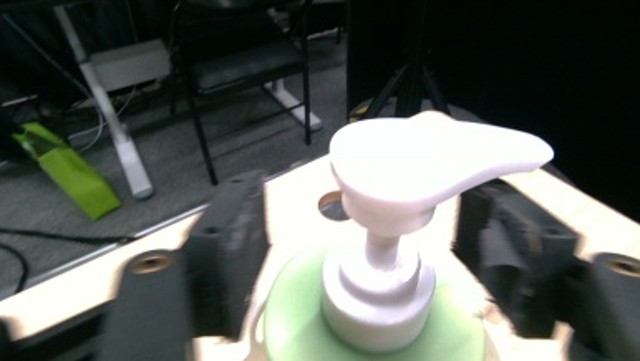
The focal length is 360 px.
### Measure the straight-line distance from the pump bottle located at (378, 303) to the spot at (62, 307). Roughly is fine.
0.4 m

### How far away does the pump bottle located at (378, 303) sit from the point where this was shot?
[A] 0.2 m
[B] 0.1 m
B

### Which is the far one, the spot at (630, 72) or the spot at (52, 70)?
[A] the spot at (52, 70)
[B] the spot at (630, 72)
A

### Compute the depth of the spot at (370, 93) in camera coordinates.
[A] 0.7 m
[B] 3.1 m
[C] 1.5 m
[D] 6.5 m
C

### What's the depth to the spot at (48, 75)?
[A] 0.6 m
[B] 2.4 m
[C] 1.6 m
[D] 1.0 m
C

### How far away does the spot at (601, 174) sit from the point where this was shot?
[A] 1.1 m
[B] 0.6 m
A

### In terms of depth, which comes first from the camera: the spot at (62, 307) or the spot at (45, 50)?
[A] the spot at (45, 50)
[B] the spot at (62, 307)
B

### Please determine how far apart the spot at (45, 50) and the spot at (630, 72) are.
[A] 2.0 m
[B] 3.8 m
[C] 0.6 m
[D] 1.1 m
A

